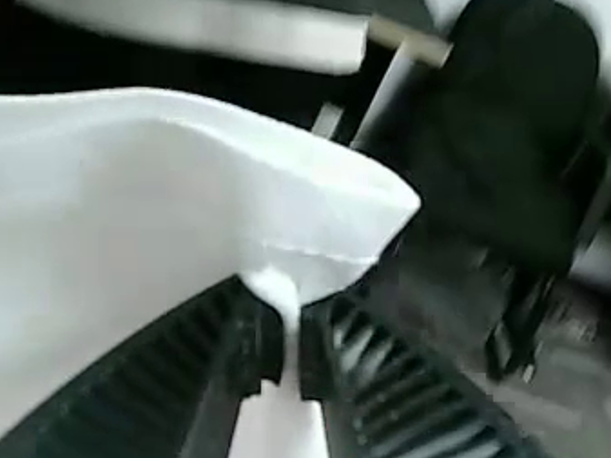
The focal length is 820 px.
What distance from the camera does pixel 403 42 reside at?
1716 mm

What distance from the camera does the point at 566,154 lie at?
202.7cm

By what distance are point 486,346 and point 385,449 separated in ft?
7.019

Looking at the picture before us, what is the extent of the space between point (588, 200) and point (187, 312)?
1.924 m

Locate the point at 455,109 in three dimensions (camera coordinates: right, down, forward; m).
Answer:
(0.371, -0.294, 1.985)

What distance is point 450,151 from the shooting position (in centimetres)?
197.1

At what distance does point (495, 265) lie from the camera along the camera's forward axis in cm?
250.8

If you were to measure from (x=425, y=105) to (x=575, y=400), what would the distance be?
85.3 centimetres

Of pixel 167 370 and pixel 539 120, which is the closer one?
pixel 167 370

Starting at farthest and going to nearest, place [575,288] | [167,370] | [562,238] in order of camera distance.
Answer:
[575,288]
[562,238]
[167,370]

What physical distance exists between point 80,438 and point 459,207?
1.892 metres

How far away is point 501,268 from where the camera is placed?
250.2 cm

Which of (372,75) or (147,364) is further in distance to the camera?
(372,75)

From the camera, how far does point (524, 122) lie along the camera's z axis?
6.522 ft

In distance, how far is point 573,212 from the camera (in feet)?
6.425

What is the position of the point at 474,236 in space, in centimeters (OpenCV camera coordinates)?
(40.3, 1.7, 194.5)

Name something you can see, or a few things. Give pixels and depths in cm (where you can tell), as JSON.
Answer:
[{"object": "shirt", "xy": [6, 263]}, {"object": "dark chair", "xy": [514, 116], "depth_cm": 198.5}]

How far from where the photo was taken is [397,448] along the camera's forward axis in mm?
96
